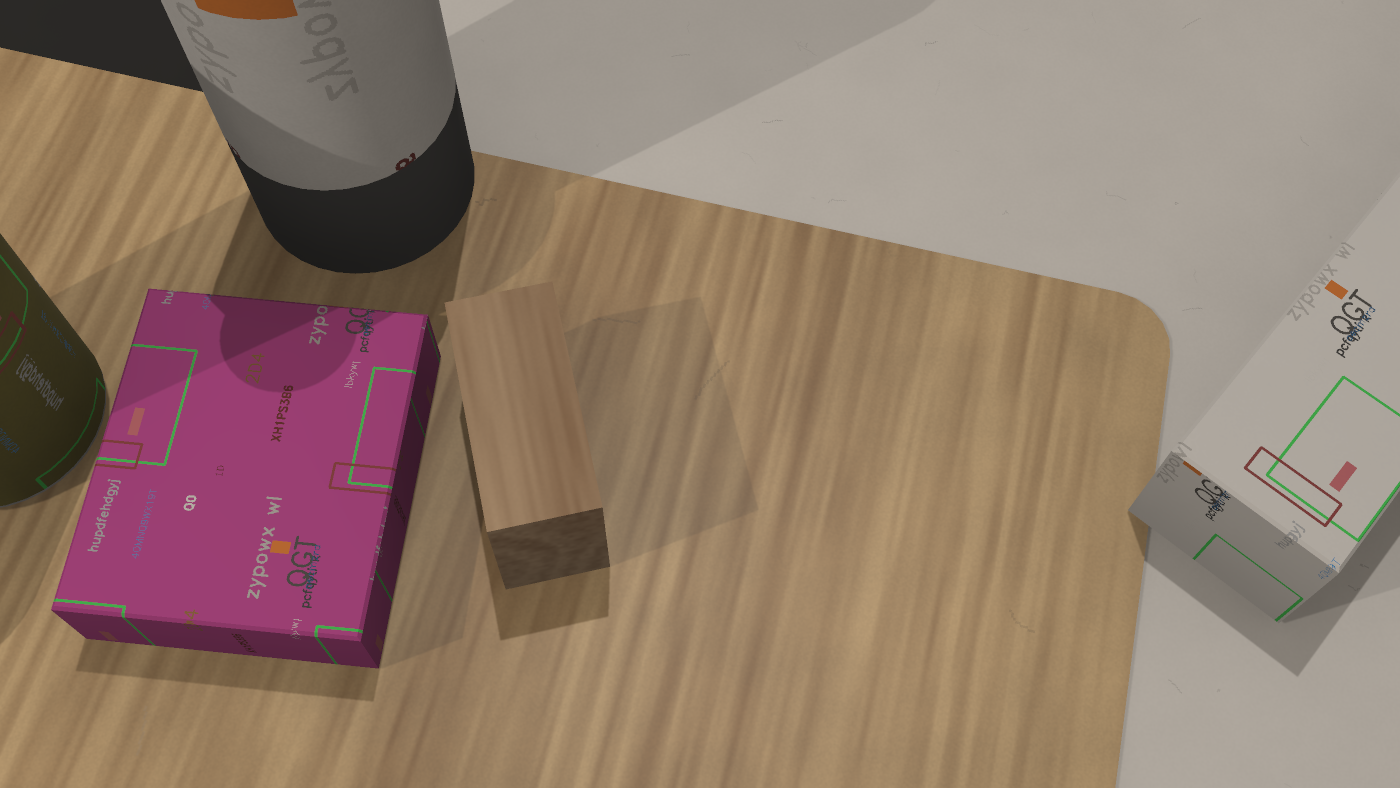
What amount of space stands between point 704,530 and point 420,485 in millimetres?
72

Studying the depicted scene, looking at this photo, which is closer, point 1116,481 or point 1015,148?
point 1116,481

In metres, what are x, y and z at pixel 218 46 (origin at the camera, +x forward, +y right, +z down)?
(0.319, -0.103, -0.075)

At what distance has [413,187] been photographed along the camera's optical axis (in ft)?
1.235

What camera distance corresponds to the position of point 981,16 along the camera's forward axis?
0.443m

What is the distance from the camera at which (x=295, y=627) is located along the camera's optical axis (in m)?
0.332

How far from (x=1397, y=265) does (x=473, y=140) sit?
0.801 feet

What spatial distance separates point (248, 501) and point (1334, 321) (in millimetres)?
259

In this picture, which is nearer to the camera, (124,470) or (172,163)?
(124,470)

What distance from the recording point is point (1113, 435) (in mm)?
382

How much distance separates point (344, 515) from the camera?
344 millimetres

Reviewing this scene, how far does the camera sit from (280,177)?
14.25 inches

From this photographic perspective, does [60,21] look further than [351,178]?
Yes

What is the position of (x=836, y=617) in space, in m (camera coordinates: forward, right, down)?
(0.360, 0.033, 0.054)

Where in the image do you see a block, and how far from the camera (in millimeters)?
(527, 435), 337 millimeters

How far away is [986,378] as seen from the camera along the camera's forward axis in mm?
388

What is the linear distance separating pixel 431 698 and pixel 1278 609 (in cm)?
20.2

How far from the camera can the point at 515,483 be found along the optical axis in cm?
33.1
